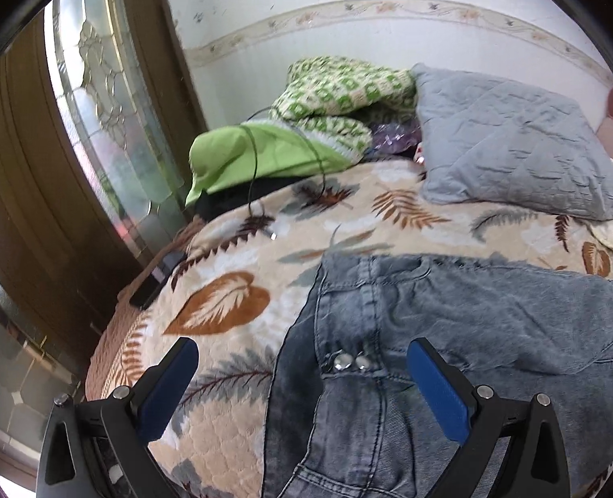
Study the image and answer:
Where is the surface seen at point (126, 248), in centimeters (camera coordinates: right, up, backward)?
(-60.8, 1.4, -67.4)

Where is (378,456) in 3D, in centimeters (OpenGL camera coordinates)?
(5.9, -16.3, -13.8)

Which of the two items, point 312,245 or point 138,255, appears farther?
point 138,255

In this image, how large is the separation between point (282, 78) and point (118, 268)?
966mm

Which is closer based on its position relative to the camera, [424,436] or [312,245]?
[424,436]

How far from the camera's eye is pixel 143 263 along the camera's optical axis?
0.74 m

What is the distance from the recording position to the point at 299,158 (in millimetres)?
541

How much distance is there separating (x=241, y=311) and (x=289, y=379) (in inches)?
5.74

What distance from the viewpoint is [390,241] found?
0.41 m

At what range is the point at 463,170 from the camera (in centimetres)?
45.2

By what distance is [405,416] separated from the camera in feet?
0.52

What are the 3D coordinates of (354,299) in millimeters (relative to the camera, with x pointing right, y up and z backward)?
(53, -55, -265)

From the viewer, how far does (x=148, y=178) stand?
73.9 cm

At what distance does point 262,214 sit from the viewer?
0.51 metres

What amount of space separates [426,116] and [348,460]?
0.70 m

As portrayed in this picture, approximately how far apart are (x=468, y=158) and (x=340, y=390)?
535 millimetres

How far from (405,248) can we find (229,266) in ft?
1.00

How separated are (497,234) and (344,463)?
0.47 meters

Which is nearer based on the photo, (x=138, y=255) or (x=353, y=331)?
(x=353, y=331)

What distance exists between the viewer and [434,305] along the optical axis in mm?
241

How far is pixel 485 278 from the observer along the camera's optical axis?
0.835 ft

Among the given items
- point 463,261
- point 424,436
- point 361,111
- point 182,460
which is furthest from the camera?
point 361,111

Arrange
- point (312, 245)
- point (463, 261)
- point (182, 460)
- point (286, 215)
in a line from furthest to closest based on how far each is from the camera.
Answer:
point (286, 215)
point (312, 245)
point (463, 261)
point (182, 460)
